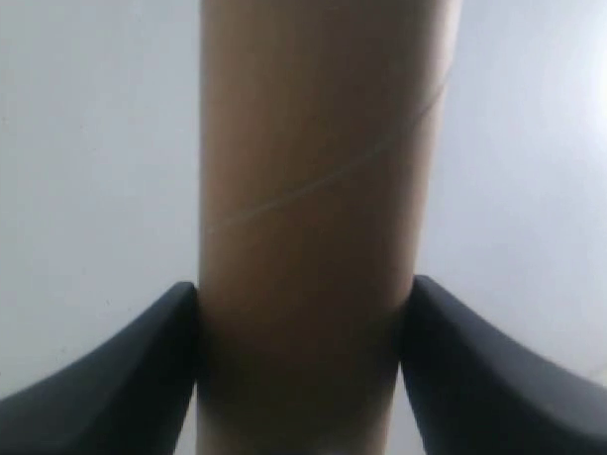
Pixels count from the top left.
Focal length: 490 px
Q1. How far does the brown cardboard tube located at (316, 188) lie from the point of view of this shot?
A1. Roughly 9cm.

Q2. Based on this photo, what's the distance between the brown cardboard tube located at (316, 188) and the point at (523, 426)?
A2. Roughly 5cm.

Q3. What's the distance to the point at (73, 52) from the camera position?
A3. Roughly 37cm.

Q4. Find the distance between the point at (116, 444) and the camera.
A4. Roughly 5cm.

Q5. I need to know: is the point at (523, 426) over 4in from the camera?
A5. No.

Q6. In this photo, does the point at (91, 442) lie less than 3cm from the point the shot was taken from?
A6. No.

